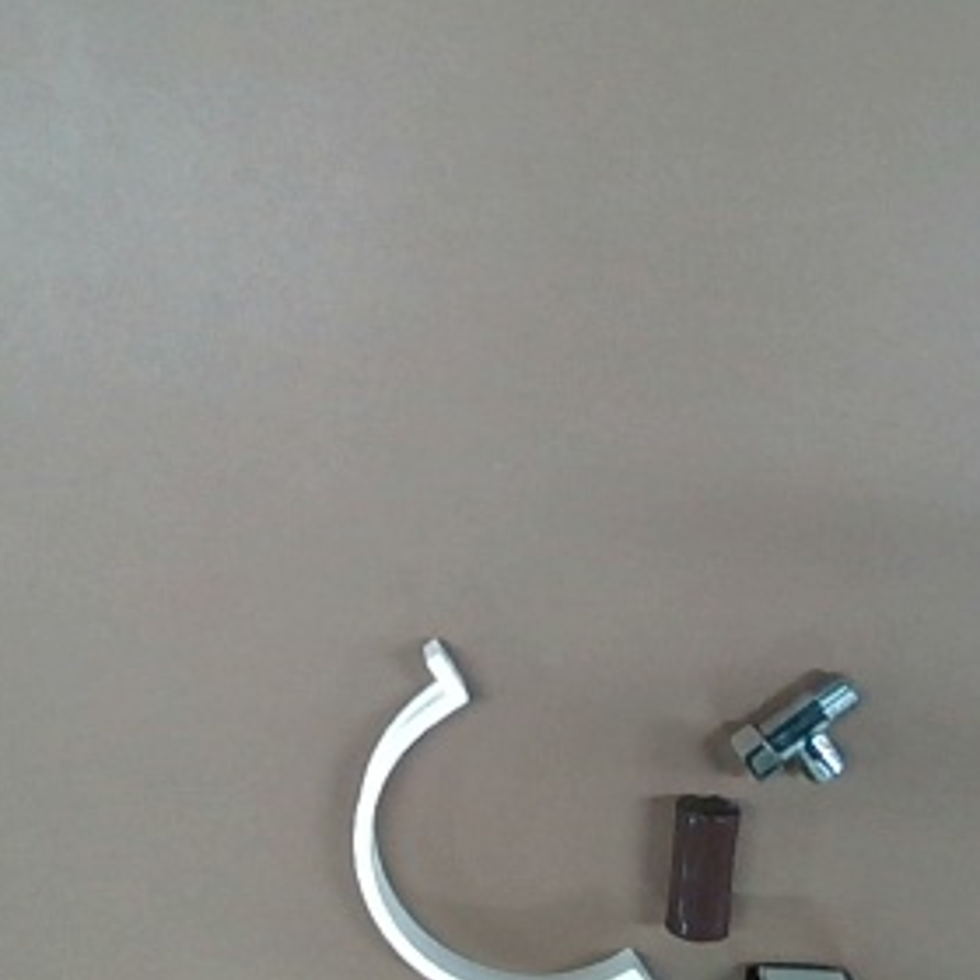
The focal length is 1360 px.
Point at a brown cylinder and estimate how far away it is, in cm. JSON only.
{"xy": [701, 887], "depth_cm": 60.8}
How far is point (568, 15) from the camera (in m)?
0.565
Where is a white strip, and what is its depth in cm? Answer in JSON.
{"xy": [446, 967], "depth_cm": 62.0}
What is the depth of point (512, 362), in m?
0.590
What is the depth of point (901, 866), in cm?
63.3
